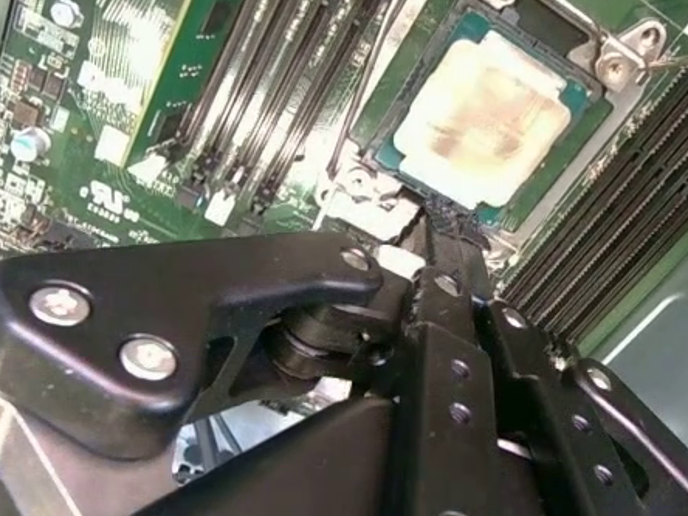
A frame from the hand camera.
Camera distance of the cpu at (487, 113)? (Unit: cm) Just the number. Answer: 18.1
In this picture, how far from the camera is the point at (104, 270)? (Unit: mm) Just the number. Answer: 80
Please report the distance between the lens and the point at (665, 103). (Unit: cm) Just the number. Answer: 18.0
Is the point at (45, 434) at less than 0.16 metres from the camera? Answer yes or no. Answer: Yes
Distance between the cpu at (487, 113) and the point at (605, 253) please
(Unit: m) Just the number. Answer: 0.069
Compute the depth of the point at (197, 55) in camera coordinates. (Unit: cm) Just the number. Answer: 17.0
